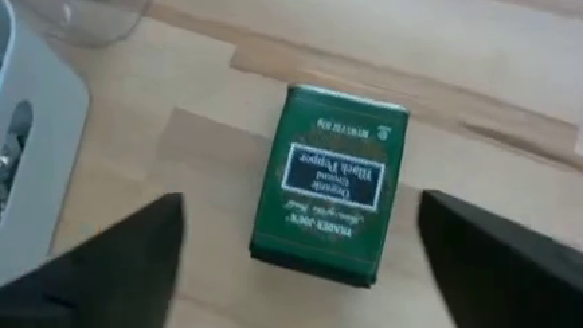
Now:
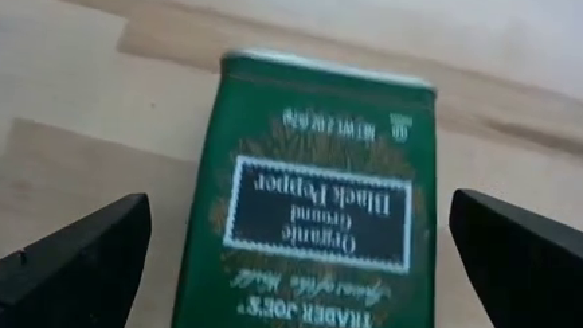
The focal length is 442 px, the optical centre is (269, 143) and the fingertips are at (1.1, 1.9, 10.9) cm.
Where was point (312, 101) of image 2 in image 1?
[335, 115]
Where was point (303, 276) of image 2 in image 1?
[319, 206]
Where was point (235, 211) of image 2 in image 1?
[288, 171]
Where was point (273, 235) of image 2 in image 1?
[306, 185]
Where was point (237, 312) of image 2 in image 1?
[285, 219]
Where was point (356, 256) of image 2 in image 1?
[348, 199]
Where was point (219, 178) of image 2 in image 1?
[281, 153]
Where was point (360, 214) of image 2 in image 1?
[354, 178]
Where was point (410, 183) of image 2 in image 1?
[384, 164]
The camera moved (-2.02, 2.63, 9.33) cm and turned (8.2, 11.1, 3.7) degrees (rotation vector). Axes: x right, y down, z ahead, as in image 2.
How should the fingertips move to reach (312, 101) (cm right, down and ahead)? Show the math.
Same point in image 1: (335, 115)
Lens distortion: small
Corrected for the turn = (335, 115) rotated by (-8.2, -11.1, -3.7) degrees = (249, 177)
Disparity in y = 177 - 101 = 76 px
Pixels from centre = 177 - 143 = 34 px
Depth = (focal length * move down - pixels from centre * move ahead) / disparity = (442 * 2.63 - 34 * 9.33) / 76 = (1162.46 - 317.22) / 76 = 845.24 / 76 = 11.1 cm
Right of the camera = (x - centre x) * depth / focal length = (312 - 269) * 11.1 / 442 = 1.1 cm
Down from the camera = (y - centre y) * depth / focal length = (101 - 143) * 11.1 / 442 = -1.1 cm
Offset = (right, down, depth) - fingertips = (1.1, -1.1, 11.1) - (1.1, 1.9, 10.9) = (0.0, -3.0, 0.2) cm
Between the fingers? no
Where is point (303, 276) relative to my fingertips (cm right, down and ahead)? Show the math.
Same point in image 1: (319, 206)
Lens distortion: small
Corrected for the turn = (319, 206) rotated by (-8.2, -11.1, -3.7) degrees = (239, 271)
Disparity in x = 239 - 303 = -64 px
Pixels from centre = 239 - 269 = -30 px
Depth = (focal length * move right - pixels from centre * move ahead) / disparity = (442 * (-2.02) - (-30) * 9.33) / (-64) = (-892.84 - (-279.9)) / (-64) = -612.94 / (-64) = 9.6 cm
Right of the camera = (x - centre x) * depth / focal length = (303 - 269) * 9.6 / 442 = 0.7 cm
Down from the camera = (y - centre y) * depth / focal length = (276 - 143) * 9.6 / 442 = 2.9 cm
Offset = (right, down, depth) - fingertips = (0.7, 2.9, 9.6) - (1.1, 1.9, 10.9) = (-0.4, 1.0, -1.3) cm
Between the fingers? yes
